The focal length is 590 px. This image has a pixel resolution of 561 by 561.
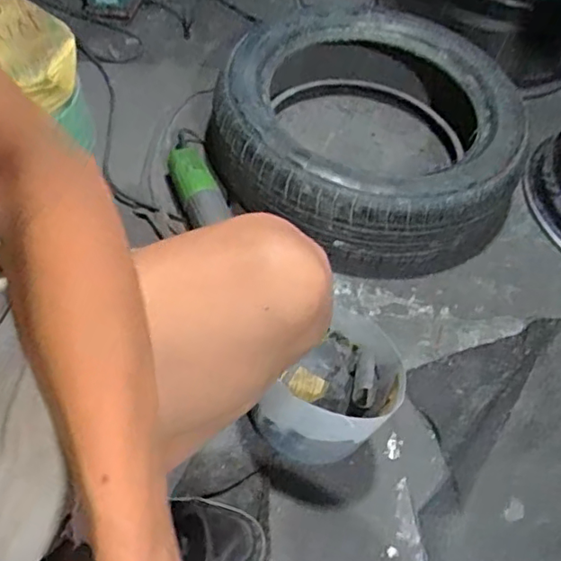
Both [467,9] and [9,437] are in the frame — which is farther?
[467,9]

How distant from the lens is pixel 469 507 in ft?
2.390

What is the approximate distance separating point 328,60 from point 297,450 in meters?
0.862

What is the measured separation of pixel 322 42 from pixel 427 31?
0.206 metres

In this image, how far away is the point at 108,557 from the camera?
11.00 inches

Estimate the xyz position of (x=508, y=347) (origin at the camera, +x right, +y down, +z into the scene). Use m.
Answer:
(0.336, 0.099, 0.882)

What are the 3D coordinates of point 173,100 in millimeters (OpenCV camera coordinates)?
(-211, -357, 1170)

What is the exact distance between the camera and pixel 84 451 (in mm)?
292

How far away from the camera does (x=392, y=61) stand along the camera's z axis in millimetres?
1227

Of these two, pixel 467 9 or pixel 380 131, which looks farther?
pixel 467 9

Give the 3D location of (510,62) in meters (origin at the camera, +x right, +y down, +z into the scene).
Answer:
(0.540, -0.513, 1.410)

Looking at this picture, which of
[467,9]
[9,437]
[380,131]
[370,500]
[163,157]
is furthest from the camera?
[467,9]

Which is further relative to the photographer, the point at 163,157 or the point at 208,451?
the point at 163,157

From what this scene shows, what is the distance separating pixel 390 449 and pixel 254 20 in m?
1.064

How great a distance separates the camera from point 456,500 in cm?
73.2

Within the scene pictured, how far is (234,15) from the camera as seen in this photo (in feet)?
4.648

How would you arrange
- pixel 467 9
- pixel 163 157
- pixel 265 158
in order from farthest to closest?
1. pixel 467 9
2. pixel 163 157
3. pixel 265 158

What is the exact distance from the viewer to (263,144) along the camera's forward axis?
870 millimetres

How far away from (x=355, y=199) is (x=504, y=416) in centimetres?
35.9

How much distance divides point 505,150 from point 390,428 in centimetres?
47.9

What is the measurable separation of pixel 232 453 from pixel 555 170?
745 millimetres

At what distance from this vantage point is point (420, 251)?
90.9cm

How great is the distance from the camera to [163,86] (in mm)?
1206
